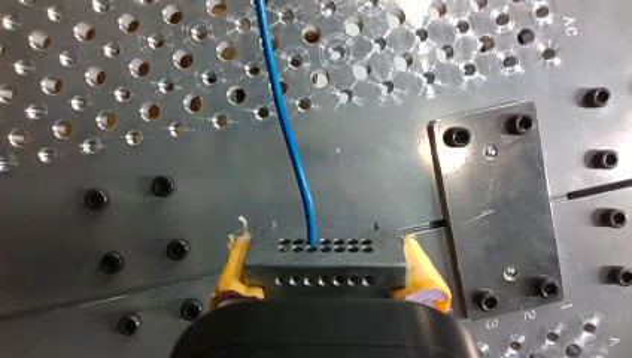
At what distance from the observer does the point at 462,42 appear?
21.4 cm

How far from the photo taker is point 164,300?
0.22 metres

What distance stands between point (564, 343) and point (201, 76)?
22.4cm

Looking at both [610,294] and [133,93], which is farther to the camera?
[610,294]

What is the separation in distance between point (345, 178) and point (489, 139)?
71mm

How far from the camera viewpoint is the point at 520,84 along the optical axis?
0.22m

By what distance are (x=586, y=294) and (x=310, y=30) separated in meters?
0.19

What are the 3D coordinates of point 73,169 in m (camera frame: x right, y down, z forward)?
(-0.112, -0.010, 0.208)

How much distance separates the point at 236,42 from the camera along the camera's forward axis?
0.21 m

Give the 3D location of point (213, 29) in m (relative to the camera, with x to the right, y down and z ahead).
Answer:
(-0.048, -0.074, 0.206)

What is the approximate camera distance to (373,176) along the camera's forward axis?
0.713ft

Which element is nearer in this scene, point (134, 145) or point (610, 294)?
point (134, 145)

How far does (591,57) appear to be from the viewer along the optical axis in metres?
0.22

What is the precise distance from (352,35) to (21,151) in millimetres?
161

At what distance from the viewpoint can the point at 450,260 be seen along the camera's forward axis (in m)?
0.22

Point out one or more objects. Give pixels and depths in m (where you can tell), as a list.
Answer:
- dark grey connector (325, 261)
- black bolted plate (497, 209): 0.219 m
- blue cable (291, 134)

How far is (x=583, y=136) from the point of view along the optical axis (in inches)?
8.75
